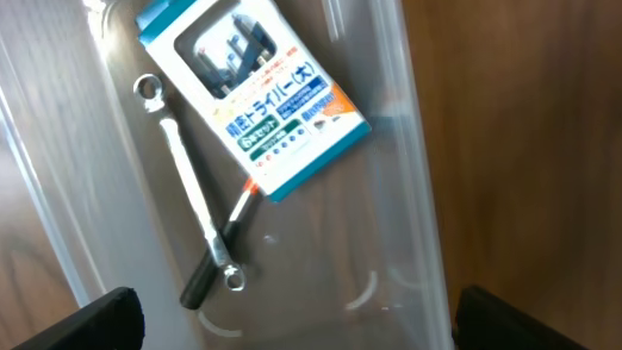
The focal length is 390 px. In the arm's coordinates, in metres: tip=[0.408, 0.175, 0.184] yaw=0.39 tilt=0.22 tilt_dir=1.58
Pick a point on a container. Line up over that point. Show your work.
Container: at (334, 326)
Where the gripper would land: (273, 177)
Offset right in the image ≈ 0.052 m
Offset up in the image ≈ -0.139 m
Image right, in the arm's axes = (cos(yaw), sin(yaw)) = (cos(0.39), sin(0.39)) = (0.925, 0.380)
Image up, in the arm's axes = (-sin(yaw), cos(yaw)) = (-0.380, 0.925)
Move = offset right × image right + offset up × image up = 0.052 × (0.925, 0.380) + (-0.139) × (-0.380, 0.925) = (0.101, -0.109) m
Goal = tip + move = (0.408, 0.175) + (0.101, -0.109) = (0.509, 0.066) m
Length of the move = √(0.101² + (-0.109)²) = 0.149 m
Already lined up (within 0.02 m)? 0.149 ≥ 0.02, so no
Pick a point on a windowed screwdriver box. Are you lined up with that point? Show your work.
Windowed screwdriver box: at (222, 43)
Where the gripper would land: (273, 177)
Offset right in the image ≈ -0.030 m
Offset up in the image ≈ 0.080 m
Image right, in the arm's axes = (cos(yaw), sin(yaw)) = (cos(0.39), sin(0.39)) = (0.925, 0.380)
Image up, in the arm's axes = (-sin(yaw), cos(yaw)) = (-0.380, 0.925)
Move = offset right × image right + offset up × image up = -0.030 × (0.925, 0.380) + 0.080 × (-0.380, 0.925) = (-0.058, 0.063) m
Goal = tip + move = (0.408, 0.175) + (-0.058, 0.063) = (0.350, 0.238) m
Length of the move = √((-0.058)² + 0.063²) = 0.086 m
Lined up (within 0.02 m)? 0.086 ≥ 0.02, so no
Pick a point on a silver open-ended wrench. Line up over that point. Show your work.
Silver open-ended wrench: at (148, 82)
Where the gripper would land: (273, 177)
Offset right in the image ≈ -0.085 m
Offset up in the image ≈ 0.058 m
Image right, in the arm's axes = (cos(yaw), sin(yaw)) = (cos(0.39), sin(0.39)) = (0.925, 0.380)
Image up, in the arm's axes = (-sin(yaw), cos(yaw)) = (-0.380, 0.925)
Move = offset right × image right + offset up × image up = -0.085 × (0.925, 0.380) + 0.058 × (-0.380, 0.925) = (-0.101, 0.021) m
Goal = tip + move = (0.408, 0.175) + (-0.101, 0.021) = (0.307, 0.196) m
Length of the move = √((-0.101)² + 0.021²) = 0.103 m
Already lined up (within 0.02 m)? 0.103 ≥ 0.02, so no
